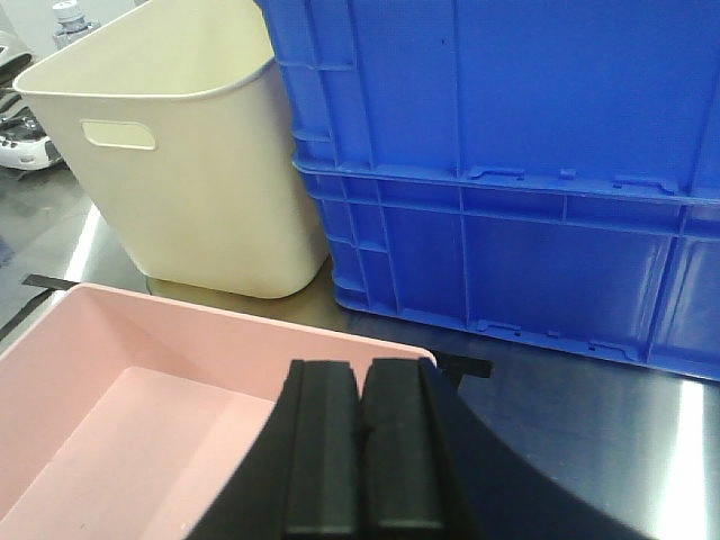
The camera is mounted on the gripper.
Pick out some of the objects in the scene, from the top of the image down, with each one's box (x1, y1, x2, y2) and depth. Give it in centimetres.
beige plastic bin: [15, 0, 327, 297]; 42.0 cm
blue plastic crate: [258, 0, 720, 199]; 32.0 cm
clear plastic bottle: [53, 0, 101, 50]; 69.3 cm
white robotic device: [0, 30, 62, 171]; 82.5 cm
blue plastic crate: [296, 162, 720, 379]; 39.8 cm
pink plastic bin: [0, 285, 432, 540]; 48.2 cm

